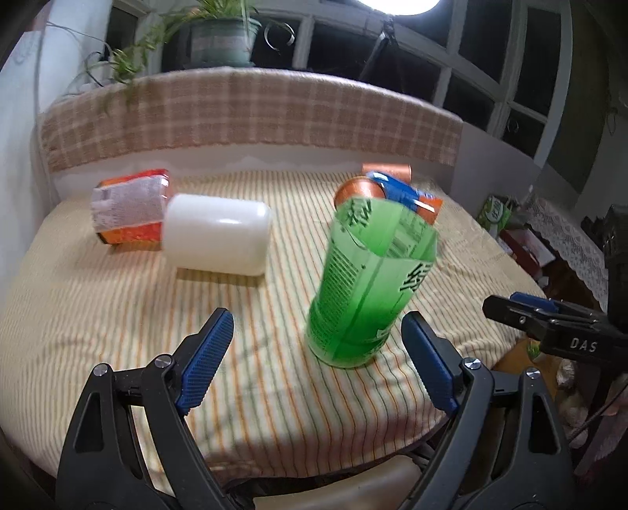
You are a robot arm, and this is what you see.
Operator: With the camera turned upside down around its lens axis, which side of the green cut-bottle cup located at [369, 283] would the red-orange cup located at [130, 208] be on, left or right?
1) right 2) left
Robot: 1
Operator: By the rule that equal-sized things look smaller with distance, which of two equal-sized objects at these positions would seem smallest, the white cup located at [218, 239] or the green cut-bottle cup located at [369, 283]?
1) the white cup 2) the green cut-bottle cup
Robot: 1
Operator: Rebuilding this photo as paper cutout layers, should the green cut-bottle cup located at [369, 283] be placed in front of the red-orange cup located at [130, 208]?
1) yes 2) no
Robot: 1
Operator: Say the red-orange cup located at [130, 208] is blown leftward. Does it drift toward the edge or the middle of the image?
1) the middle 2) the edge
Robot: 2
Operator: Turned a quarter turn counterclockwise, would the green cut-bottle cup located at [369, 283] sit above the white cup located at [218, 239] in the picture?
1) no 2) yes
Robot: 2
